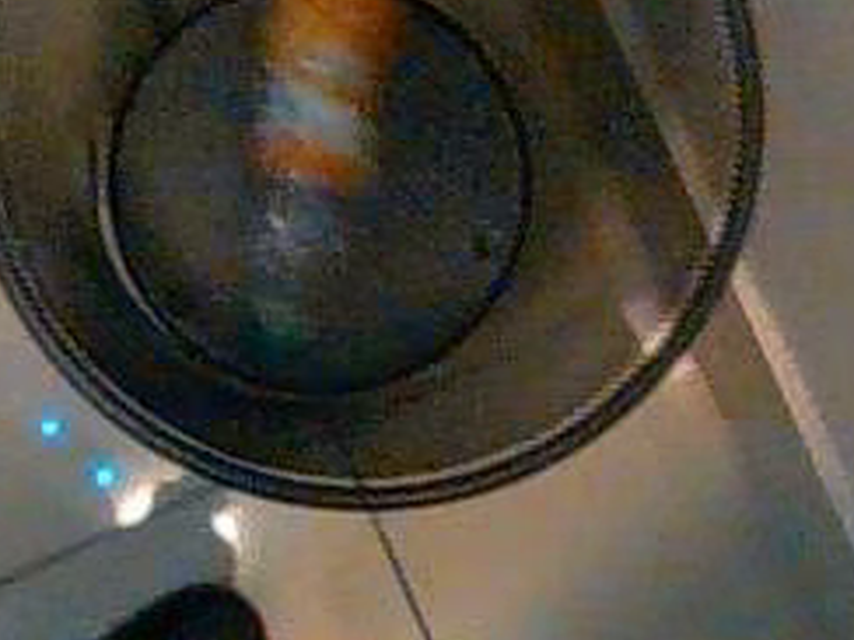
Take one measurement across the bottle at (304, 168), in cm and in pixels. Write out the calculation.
Real span ≈ 5.3 cm
Opposite edges: (254, 158), (368, 181)
Span in the image = sqrt((368 - 254)^2 + (181 - 158)^2) = 116 px
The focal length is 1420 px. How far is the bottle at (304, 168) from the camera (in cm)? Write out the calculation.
Depth = focal length * real span / span in the image = 1420 * 5.3 / 116 = 64.9 cm
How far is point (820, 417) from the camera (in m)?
0.58
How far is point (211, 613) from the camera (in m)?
0.62
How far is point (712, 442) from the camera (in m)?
0.65
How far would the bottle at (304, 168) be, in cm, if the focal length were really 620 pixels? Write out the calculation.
Depth = focal length * real span / span in the image = 620 * 5.3 / 116 = 28.3 cm
